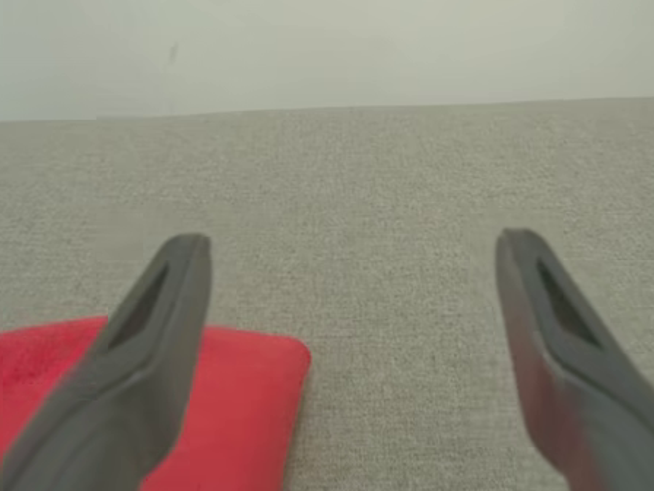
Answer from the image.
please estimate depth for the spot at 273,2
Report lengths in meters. I'd say 0.607 m.
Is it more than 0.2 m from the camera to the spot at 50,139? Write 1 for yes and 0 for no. 1
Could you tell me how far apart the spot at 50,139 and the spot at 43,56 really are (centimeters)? About 21.9 cm apart.
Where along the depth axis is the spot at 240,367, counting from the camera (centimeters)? Its depth is about 24.6 cm.
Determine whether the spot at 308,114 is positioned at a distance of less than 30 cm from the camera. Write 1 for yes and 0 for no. 0
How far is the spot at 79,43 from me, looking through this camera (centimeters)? 63.2 cm or so.
